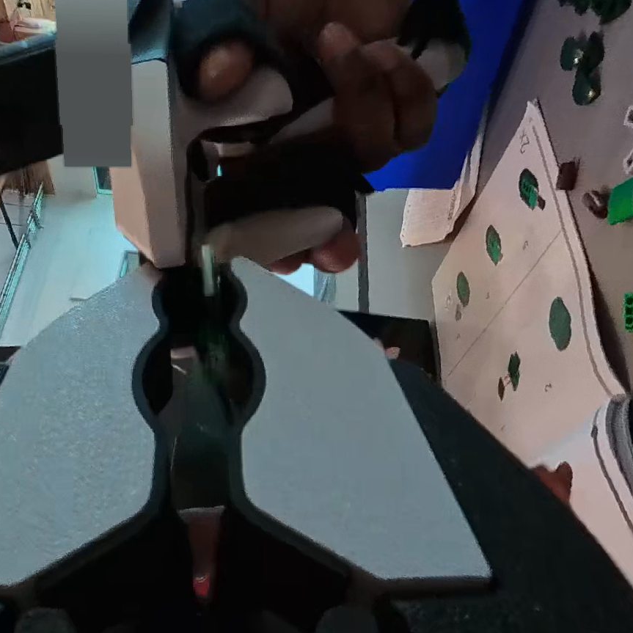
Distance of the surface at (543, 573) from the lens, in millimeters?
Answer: 71 mm
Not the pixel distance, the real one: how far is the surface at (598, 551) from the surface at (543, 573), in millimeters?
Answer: 8 mm
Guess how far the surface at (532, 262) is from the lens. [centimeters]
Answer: 35.9 cm
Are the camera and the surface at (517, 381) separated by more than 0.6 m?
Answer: No
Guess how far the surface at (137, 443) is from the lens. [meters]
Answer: 0.077 m
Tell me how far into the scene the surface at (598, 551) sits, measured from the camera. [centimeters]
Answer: 7.5 cm
